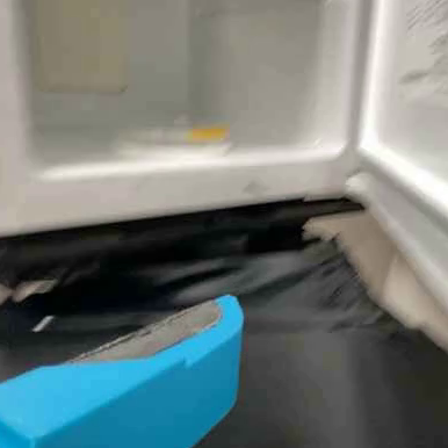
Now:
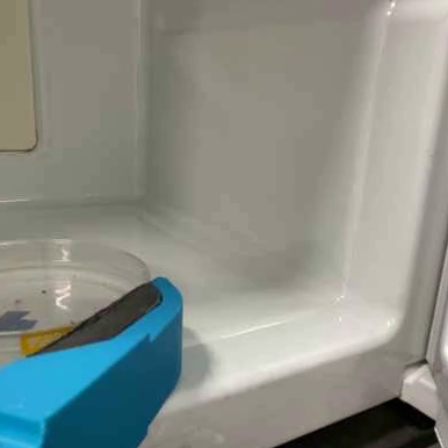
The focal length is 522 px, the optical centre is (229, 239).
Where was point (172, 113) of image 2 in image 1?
[210, 65]
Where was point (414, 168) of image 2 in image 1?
[345, 71]
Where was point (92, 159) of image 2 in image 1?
[157, 98]
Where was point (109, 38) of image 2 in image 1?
[169, 20]
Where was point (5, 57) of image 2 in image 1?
[109, 32]
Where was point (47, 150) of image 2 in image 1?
[131, 92]
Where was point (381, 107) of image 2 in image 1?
[330, 44]
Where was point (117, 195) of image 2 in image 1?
[172, 123]
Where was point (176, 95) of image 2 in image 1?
[213, 54]
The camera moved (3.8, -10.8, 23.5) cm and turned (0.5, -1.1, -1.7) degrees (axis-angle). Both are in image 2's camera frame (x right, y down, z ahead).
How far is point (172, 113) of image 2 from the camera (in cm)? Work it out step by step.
Match in image 1: (210, 65)
Lens distortion: small
Without the rotation = (210, 65) rotated by (-0.5, 1.1, 1.7) degrees = (225, 70)
Disparity in x = 225 − 172 = 53 px
Pixels from centre = 225 − 229 = -4 px
Depth = (focal length × move right − pixels from centre × move ahead) / disparity = (522 × 3.8 − (-4) × 23.5) / 53 = (1983.6 − (-94)) / 53 = 2077.6 / 53 = 39.2 cm
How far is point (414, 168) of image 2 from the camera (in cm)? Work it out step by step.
Match in image 1: (345, 71)
Lens distortion: small
Without the rotation = (345, 71) rotated by (-0.5, 1.1, 1.7) degrees = (360, 79)
Disparity in y = 79 − 168 = -89 px
Pixels from centre = 79 − 239 = -160 px
Depth = (focal length × move down − pixels from centre × move ahead) / disparity = (522 × (-10.8) − (-160) × 23.5) / (-89) = (-5637.6 − (-3760)) / (-89) = -1877.6 / (-89) = 21.1 cm
